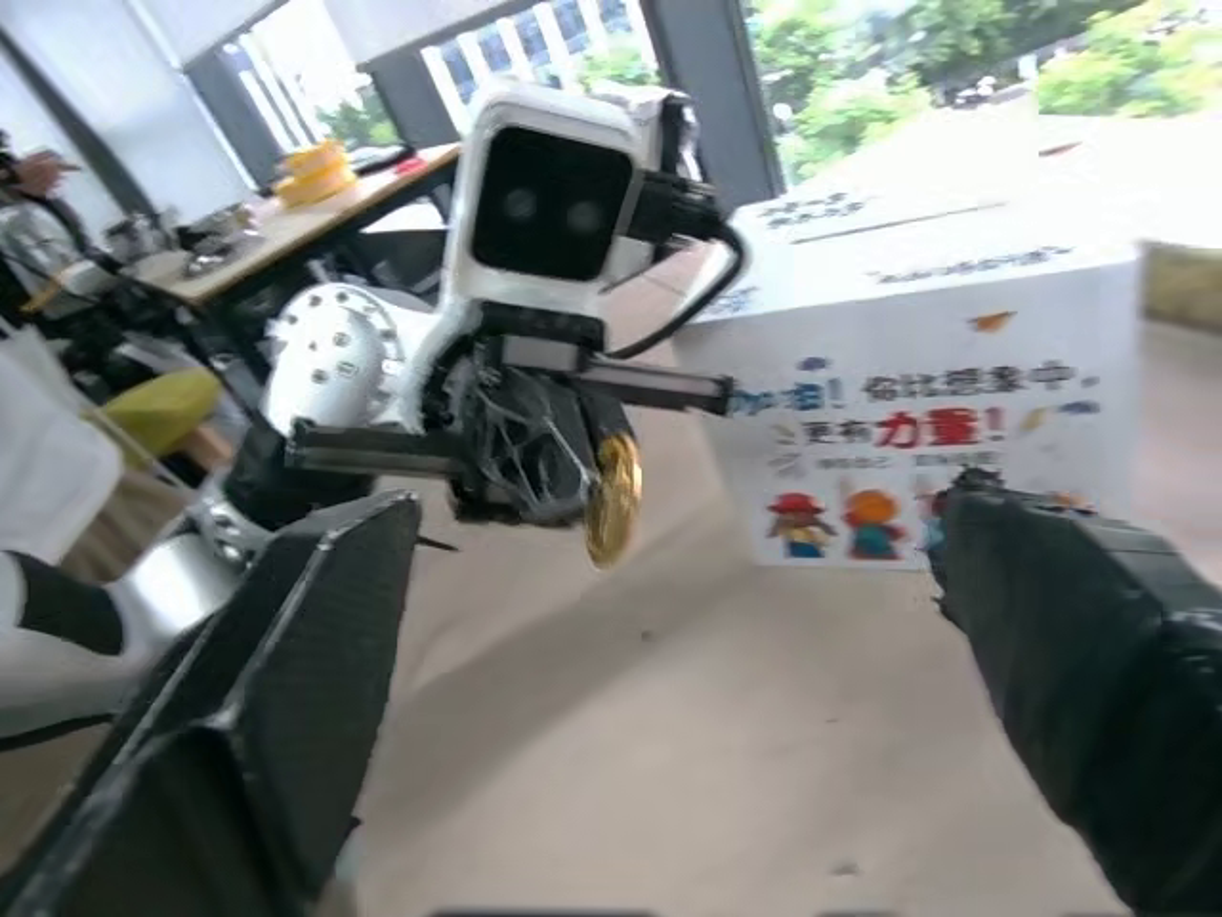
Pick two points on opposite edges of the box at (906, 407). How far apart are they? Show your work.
Actual size: about 14.8 cm
Edges: (906, 222), (906, 568)
Size in pixels = 568 - 222 = 346 px
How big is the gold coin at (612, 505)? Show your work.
Actual size: about 3.9 cm
Edges: (601, 566), (627, 435)
Size in pixels = sqrt((627 - 601)^2 + (566 - 435)^2) = 134 px
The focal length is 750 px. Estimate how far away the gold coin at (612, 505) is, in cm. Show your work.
Depth = focal length * actual size / size in pixels = 750 * 3.9 / 134 = 21.8 cm
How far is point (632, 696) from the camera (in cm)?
34.5
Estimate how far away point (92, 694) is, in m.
0.267
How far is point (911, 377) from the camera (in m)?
0.277
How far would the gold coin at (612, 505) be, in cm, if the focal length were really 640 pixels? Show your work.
Depth = focal length * actual size / size in pixels = 640 * 3.9 / 134 = 18.6 cm
